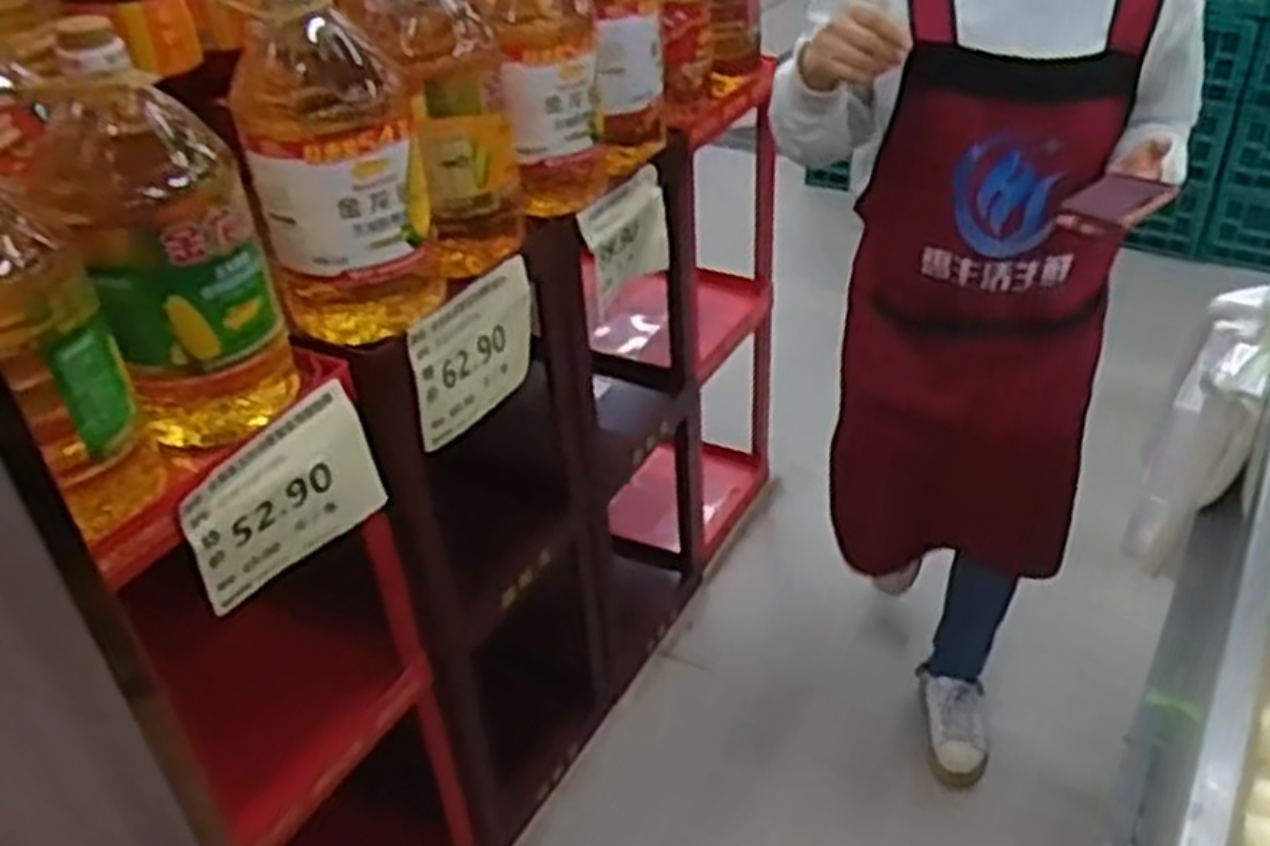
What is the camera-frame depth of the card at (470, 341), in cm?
124.2
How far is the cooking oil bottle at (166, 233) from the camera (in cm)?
95.7
